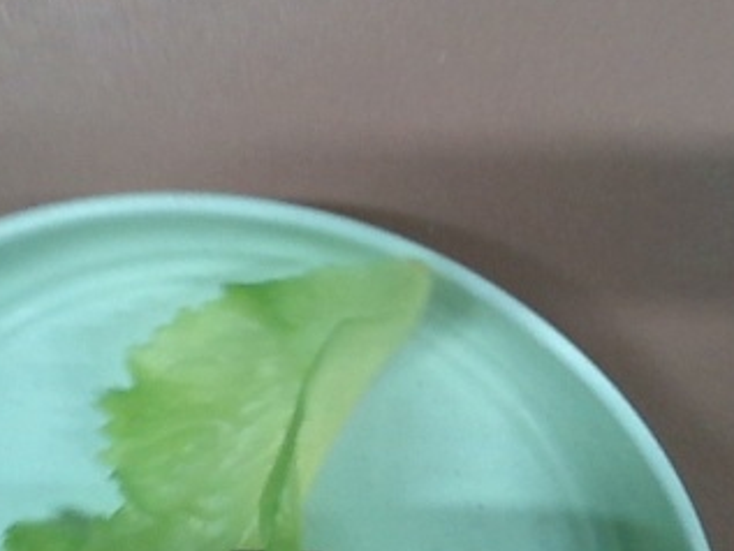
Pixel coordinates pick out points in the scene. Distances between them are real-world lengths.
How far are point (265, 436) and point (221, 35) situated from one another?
75 mm

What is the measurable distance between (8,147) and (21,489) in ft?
0.23

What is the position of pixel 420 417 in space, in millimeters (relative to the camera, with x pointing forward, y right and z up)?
(174, 10, -28)

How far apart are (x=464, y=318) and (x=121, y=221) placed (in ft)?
0.21

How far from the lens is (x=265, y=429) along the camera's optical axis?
162 mm

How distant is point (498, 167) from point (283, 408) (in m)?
0.06

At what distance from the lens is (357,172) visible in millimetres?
174

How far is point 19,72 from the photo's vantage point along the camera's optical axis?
17.2cm

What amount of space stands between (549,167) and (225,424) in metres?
0.08

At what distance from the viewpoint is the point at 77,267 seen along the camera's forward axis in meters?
0.16

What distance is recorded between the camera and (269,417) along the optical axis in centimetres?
16.2

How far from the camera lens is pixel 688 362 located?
0.590 ft

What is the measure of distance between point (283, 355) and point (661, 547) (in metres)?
0.08

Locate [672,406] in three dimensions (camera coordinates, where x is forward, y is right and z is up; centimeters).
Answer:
(18.2, 6.2, -2.6)

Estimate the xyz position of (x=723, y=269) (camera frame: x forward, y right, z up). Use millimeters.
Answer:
(175, 69, 1)

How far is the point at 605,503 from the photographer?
0.17m

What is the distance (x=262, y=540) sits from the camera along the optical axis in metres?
0.16

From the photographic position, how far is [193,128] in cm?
17.4
